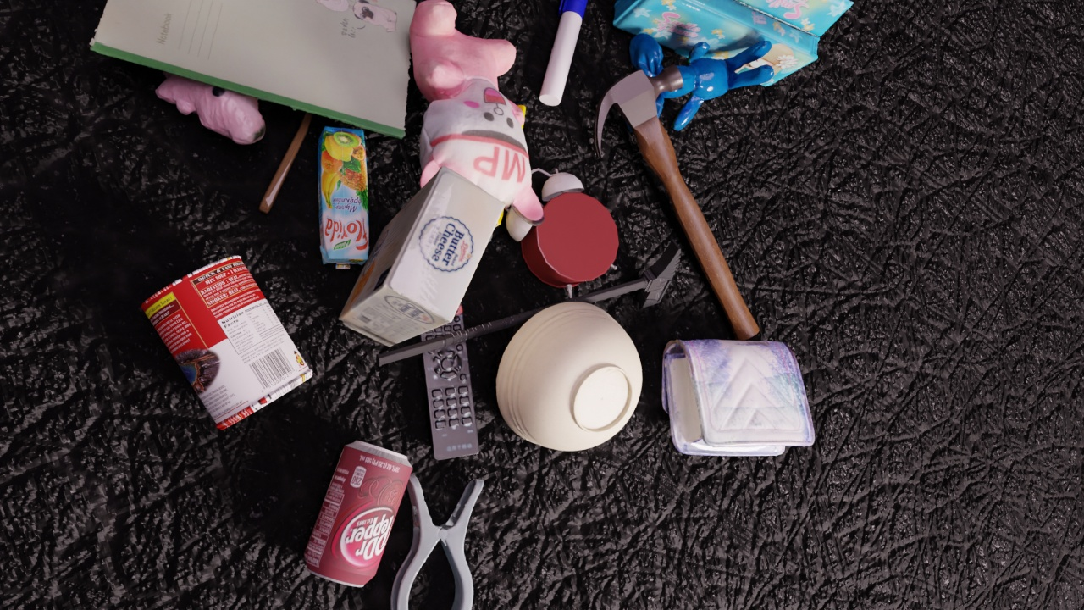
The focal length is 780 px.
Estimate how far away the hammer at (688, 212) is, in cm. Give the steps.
Opposite edges: (664, 70), (747, 340)
Real span across the view ≈ 31.3 cm
Apparent span = sqrt((747 - 664)^2 + (340 - 70)^2) = 282 px
Distance from the camera = focal length * real span / apparent span = 780 * 31.3 / 282 = 86.6 cm
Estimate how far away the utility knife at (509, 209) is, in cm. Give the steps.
Opposite edges: (517, 106), (519, 241)
Real span across the view ≈ 13.7 cm
Apparent span = sqrt((519 - 517)^2 + (241 - 106)^2) = 135 px
Distance from the camera = focal length * real span / apparent span = 780 * 13.7 / 135 = 79.2 cm
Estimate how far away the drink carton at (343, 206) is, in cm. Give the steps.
Opposite edges: (341, 127), (345, 269)
Real span across the view ≈ 13.0 cm
Apparent span = sqrt((345 - 341)^2 + (269 - 127)^2) = 142 px
Distance from the camera = focal length * real span / apparent span = 780 * 13.0 / 142 = 71.4 cm
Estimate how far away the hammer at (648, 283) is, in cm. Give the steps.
Opposite edges: (379, 365), (679, 250)
Real span across the view ≈ 31.3 cm
Apparent span = sqrt((679 - 379)^2 + (365 - 250)^2) = 321 px
Distance from the camera = focal length * real span / apparent span = 780 * 31.3 / 321 = 76.1 cm
